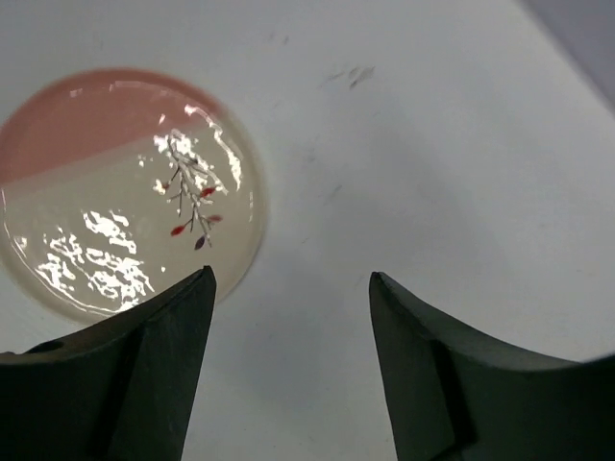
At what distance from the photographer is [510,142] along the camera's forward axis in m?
0.372

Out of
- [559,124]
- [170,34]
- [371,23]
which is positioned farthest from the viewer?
[559,124]

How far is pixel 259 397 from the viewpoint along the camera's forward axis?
13.31 inches

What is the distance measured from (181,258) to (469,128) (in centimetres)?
29.4

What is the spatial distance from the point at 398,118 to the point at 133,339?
320 millimetres

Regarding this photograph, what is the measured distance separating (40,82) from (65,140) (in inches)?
1.94

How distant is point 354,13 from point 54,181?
0.949 feet

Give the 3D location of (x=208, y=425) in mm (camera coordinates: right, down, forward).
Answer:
(-87, 171, 331)

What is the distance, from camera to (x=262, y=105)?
1.061ft

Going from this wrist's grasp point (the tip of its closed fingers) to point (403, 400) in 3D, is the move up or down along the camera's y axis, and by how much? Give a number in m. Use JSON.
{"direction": "down", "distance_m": 0.027}

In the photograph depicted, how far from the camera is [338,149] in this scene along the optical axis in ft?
1.111

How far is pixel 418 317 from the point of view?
0.095 metres

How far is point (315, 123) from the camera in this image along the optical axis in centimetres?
33.3

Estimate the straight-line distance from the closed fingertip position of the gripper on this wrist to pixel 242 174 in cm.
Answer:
19.1

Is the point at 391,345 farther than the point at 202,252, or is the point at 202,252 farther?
the point at 202,252

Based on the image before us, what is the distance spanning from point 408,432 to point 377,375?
0.283m

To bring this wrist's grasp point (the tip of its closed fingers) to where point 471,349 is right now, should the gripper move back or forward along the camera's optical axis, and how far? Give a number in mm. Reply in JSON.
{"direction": "back", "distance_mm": 76}

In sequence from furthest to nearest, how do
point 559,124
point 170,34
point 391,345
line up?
point 559,124 → point 170,34 → point 391,345

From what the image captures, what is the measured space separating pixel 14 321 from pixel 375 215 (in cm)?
31.3

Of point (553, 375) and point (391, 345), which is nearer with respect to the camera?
point (553, 375)

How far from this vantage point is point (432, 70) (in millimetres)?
351

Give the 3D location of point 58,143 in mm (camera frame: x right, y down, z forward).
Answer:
(-192, -69, 288)

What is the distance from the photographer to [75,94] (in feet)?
0.945

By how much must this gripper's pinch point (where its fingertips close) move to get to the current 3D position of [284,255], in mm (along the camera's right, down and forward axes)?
(-13, 3, 186)

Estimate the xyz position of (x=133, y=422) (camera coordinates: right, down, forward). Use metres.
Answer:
(-0.038, 0.041, 0.081)

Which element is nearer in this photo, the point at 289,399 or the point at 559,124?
the point at 289,399

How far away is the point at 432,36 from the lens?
0.349 metres
